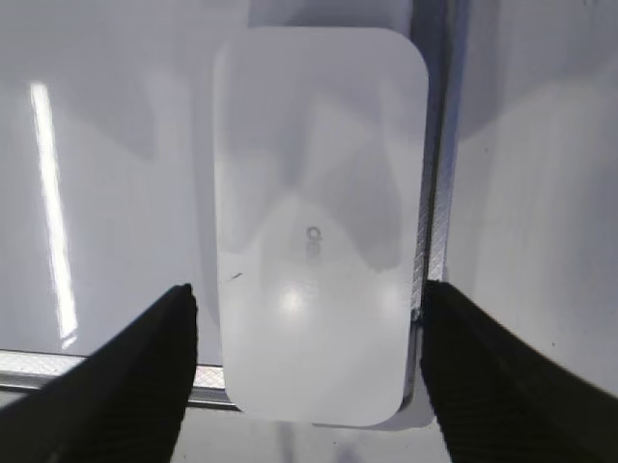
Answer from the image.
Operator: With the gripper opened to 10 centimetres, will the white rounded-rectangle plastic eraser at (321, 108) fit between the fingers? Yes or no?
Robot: yes
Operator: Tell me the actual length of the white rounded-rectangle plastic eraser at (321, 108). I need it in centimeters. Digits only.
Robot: 12.7
